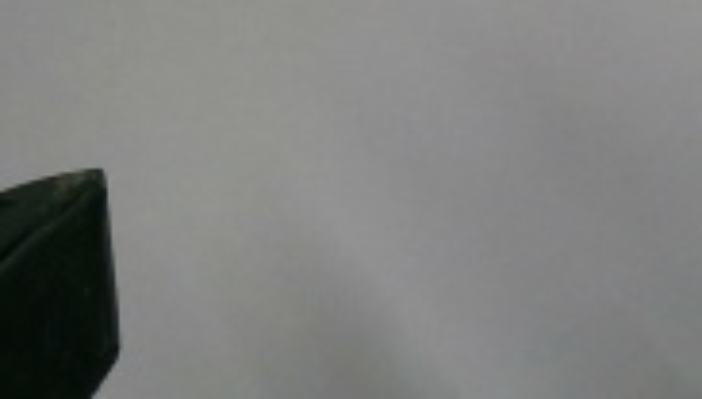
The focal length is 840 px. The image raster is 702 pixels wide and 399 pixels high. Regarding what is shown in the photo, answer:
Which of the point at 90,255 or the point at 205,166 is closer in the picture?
the point at 90,255

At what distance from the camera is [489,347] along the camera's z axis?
137mm

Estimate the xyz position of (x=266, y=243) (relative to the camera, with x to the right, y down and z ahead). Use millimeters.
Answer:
(-15, 8, 157)

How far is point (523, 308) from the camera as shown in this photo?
14.0cm

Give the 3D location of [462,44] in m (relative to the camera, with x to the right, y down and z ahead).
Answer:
(0.024, -0.033, 0.175)

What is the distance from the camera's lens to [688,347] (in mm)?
130

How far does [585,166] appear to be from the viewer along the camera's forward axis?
152 millimetres

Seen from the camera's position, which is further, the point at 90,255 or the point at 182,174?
the point at 182,174

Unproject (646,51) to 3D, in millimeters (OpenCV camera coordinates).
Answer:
(61, -30, 164)

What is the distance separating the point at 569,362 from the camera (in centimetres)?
13.3

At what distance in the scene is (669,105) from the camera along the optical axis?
0.15m

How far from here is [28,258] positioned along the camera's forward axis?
0.254 ft

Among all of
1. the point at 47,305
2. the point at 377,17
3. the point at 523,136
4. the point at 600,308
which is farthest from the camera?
the point at 377,17

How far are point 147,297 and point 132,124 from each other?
1.69 inches

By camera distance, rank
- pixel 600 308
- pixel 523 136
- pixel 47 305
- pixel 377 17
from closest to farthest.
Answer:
pixel 47 305
pixel 600 308
pixel 523 136
pixel 377 17

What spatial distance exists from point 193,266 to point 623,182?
80 millimetres

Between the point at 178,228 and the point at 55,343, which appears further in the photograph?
the point at 178,228

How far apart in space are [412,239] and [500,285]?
1.8cm

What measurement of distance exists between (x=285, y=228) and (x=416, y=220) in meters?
0.02

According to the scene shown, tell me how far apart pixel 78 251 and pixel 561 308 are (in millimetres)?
82

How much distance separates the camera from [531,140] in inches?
6.20

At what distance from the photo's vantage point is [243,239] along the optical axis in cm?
15.9

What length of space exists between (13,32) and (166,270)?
8.5cm
